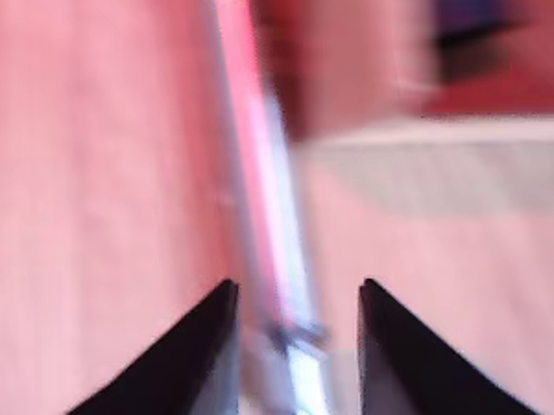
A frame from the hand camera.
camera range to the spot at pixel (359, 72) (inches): 6.4
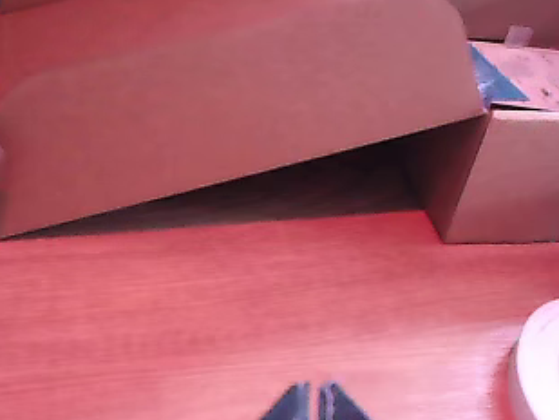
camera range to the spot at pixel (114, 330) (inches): 11.7
